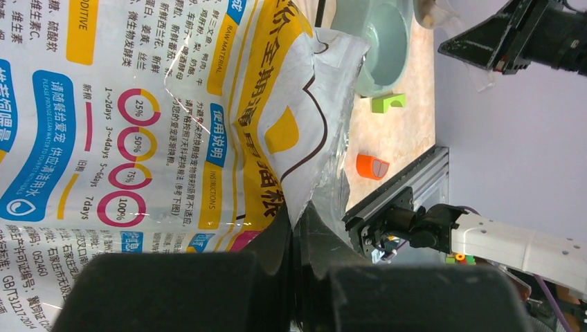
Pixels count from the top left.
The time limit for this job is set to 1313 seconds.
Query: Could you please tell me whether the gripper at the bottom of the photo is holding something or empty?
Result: It is holding the edge of the printed packaging.
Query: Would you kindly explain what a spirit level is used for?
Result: A spirit level is used to check whether a surface is perfectly horizontal or vertical.
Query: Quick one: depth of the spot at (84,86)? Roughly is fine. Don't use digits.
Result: Eight inches
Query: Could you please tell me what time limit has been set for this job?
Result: 1313 seconds
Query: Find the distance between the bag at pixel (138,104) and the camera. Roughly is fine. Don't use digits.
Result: Nine inches
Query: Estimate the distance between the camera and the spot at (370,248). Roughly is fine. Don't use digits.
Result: Twenty-four inches
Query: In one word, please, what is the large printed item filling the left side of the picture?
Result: Bag
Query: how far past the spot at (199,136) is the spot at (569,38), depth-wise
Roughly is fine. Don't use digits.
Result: Three inches
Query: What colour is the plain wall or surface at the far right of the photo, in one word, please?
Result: Grey
